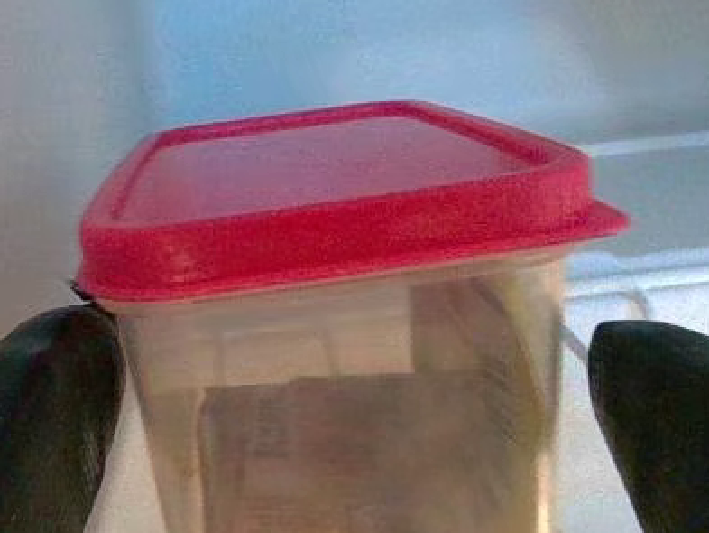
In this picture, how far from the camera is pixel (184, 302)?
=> 0.079 metres
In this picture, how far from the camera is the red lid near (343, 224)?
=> 0.078 metres
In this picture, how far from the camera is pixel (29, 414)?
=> 0.069 metres
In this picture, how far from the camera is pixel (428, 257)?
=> 0.082 metres
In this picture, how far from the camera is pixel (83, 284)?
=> 0.078 metres
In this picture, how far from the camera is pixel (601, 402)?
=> 0.100 metres
